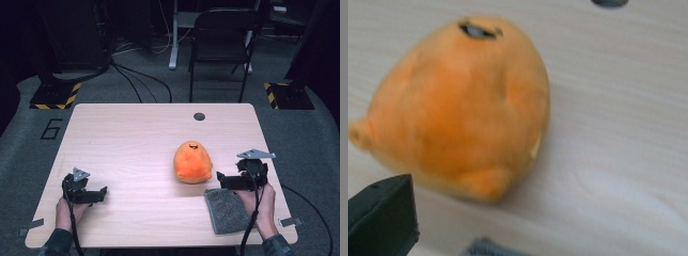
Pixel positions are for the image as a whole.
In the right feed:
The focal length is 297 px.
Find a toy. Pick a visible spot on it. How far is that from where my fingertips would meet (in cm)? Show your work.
Where the fingertips would meet: pixel (554, 180), depth ≈ 11.2 cm
Toy: pixel (461, 109), depth ≈ 17.5 cm
Forward = object depth - fingertip depth = 17.5 - 11.2 = 6.3 cm
Right of the fingertips ≈ -5.0 cm
Down from the fingertips ≈ -3.8 cm
Total distance = √(forward² + right² + down²) = √(6.3² + (-5.0)² + (-3.8)²) = 8.9 cm
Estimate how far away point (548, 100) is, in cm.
22.4
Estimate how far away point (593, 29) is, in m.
0.352
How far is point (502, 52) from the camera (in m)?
0.194
